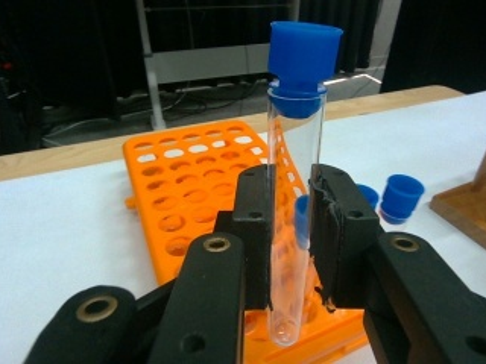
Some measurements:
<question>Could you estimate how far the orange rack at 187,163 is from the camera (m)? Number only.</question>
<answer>0.283</answer>
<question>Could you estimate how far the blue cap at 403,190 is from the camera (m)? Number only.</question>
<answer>0.146</answer>
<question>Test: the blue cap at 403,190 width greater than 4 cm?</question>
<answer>no</answer>
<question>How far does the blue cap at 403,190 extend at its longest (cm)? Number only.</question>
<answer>2.1</answer>
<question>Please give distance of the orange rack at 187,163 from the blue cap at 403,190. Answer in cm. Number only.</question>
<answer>18.7</answer>
